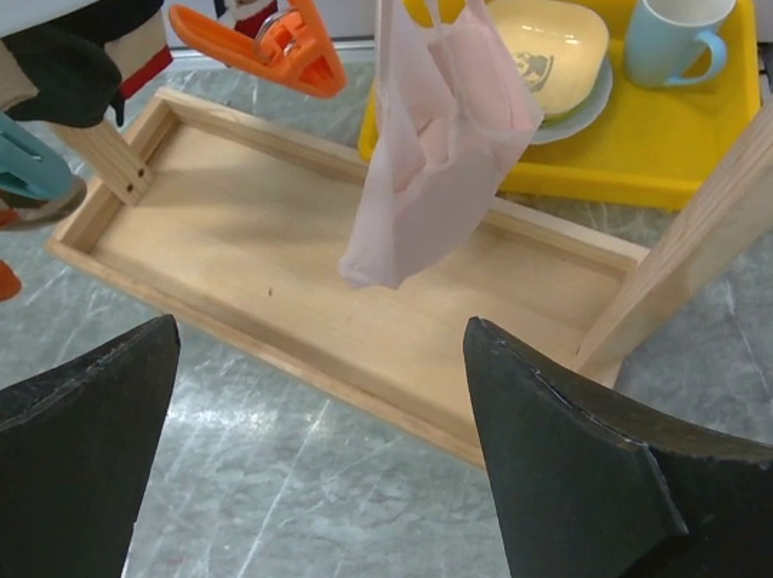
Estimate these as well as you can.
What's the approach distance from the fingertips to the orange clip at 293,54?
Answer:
around 2.7 in
